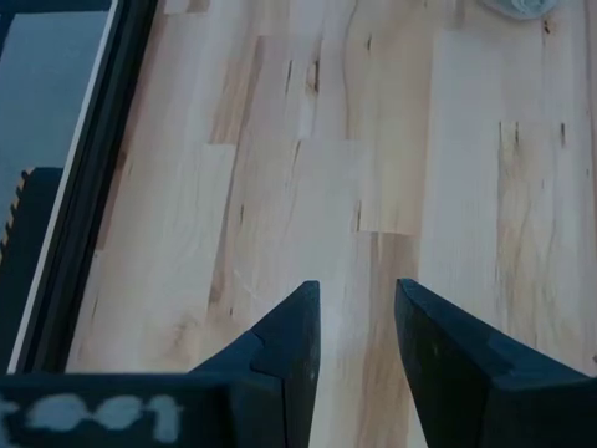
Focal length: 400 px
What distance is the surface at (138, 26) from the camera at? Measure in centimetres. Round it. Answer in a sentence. From the lens, the surface at (138, 26) is about 33 cm away.
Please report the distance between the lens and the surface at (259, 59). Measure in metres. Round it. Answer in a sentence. From the viewpoint of this photo, the surface at (259, 59) is 0.31 m away.
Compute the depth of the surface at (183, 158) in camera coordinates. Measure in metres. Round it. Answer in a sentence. Relative to the camera, the surface at (183, 158) sits at a depth of 0.30 m.
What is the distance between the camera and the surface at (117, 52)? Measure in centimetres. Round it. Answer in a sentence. Measured from the camera, the surface at (117, 52) is 32 cm away.
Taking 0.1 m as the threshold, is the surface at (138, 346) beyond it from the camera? Yes.
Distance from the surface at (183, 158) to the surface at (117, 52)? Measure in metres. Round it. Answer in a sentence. The vector from the surface at (117, 52) to the surface at (183, 158) has a length of 0.10 m.
